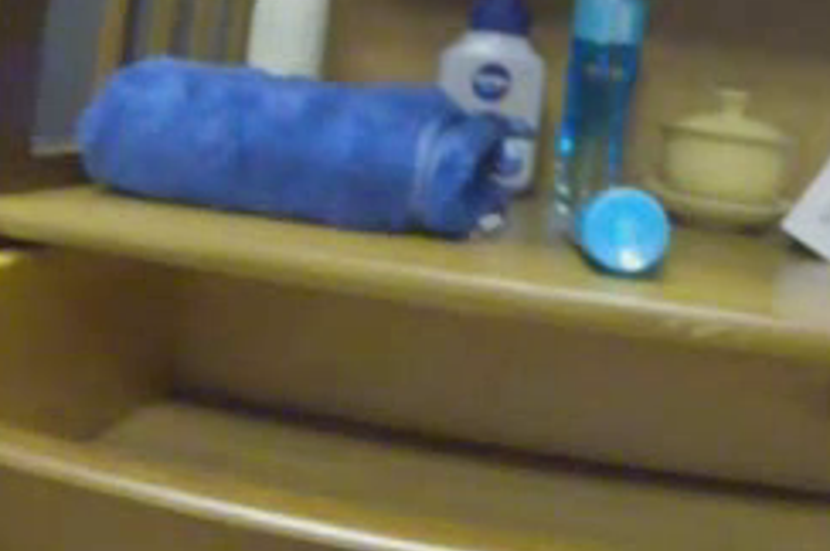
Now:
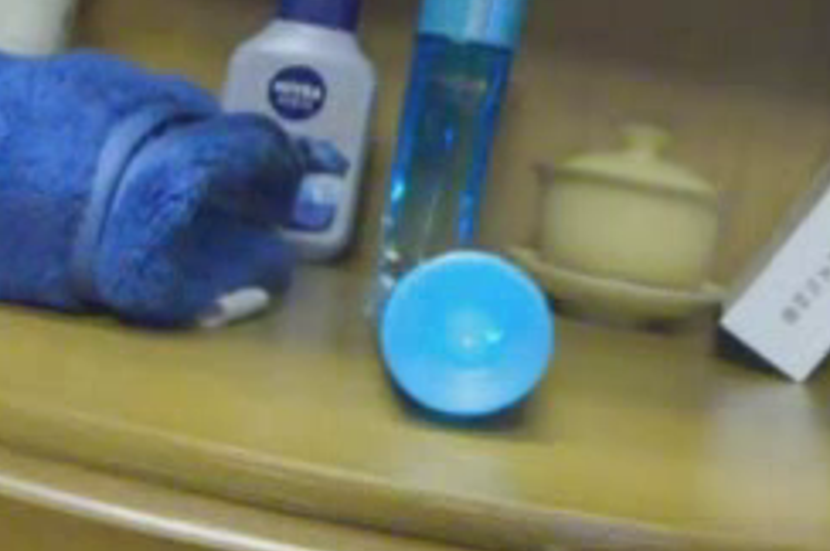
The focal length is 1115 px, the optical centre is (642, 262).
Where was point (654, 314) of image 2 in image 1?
[742, 222]
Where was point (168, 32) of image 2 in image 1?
[386, 38]
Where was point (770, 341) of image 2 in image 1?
[813, 237]
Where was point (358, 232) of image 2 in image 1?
[539, 175]
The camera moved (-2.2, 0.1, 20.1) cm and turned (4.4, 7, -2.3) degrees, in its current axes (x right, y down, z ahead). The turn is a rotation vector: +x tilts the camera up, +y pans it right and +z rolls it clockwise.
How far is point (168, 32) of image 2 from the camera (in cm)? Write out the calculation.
In image 1: (386, 38)
Lens distortion: too large to triangulate
Depth ≈ 48.8 cm
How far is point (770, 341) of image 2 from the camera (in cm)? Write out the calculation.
In image 1: (813, 237)
Lens distortion: too large to triangulate
Depth ≈ 34.4 cm
